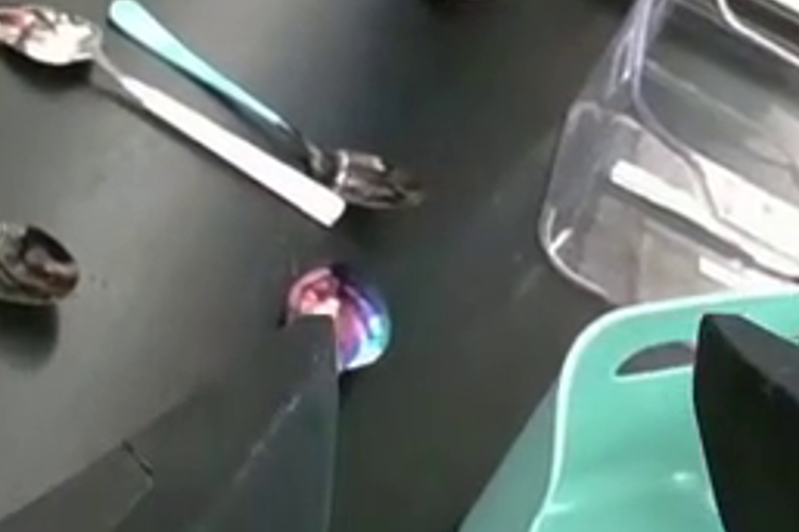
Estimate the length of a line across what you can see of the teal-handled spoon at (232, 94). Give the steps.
Actual size ≈ 16.3 cm
Edges: (110, 18), (405, 203)
Size in the image = √((405 - 110)² + (203 - 18)²) = 348 px
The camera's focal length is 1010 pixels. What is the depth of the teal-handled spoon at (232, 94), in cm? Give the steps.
Depth = focal length × actual size / size in the image = 1010 × 16.3 / 348 = 47.3 cm
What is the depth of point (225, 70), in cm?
48.7
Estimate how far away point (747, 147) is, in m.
0.63
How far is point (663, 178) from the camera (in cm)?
57.4
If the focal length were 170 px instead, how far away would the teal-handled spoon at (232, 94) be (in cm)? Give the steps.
Depth = focal length × actual size / size in the image = 170 × 16.3 / 348 = 8.0 cm
